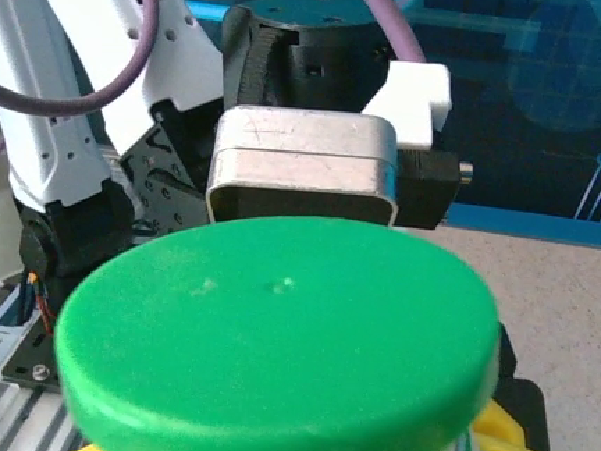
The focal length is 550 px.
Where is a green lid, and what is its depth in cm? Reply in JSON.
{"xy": [260, 364], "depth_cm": 4.9}
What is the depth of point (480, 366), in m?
0.05
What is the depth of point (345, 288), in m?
0.06
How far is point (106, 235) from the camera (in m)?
0.45
